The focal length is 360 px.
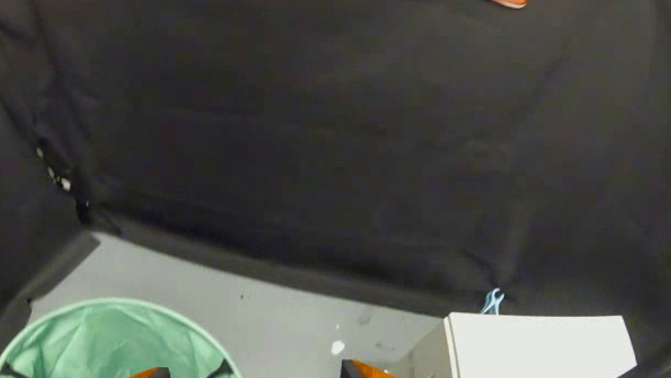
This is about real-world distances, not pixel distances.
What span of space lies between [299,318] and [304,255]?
0.803ft

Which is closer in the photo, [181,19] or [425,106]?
[181,19]

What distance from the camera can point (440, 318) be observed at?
1192 mm

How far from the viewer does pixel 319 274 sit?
1.155 m

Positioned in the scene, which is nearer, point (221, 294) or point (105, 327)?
point (105, 327)

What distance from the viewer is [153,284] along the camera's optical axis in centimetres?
104.4

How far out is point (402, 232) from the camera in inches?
39.47

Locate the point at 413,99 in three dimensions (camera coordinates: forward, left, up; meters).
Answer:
(0.721, -0.174, 0.215)

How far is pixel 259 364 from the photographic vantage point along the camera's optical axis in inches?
35.43

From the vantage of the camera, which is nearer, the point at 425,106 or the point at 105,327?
the point at 105,327

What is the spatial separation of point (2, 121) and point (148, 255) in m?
0.767

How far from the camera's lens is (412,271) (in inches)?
43.32

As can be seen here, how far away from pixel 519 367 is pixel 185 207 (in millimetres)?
976

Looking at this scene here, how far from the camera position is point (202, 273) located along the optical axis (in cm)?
113.5

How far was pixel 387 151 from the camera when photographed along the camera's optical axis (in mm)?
814

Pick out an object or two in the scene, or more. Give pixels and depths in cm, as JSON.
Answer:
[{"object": "white cabinet", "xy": [531, 362], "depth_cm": 43.5}]

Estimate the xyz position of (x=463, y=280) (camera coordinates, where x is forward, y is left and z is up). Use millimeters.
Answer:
(1087, -444, -324)

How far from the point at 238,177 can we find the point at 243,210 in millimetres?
133
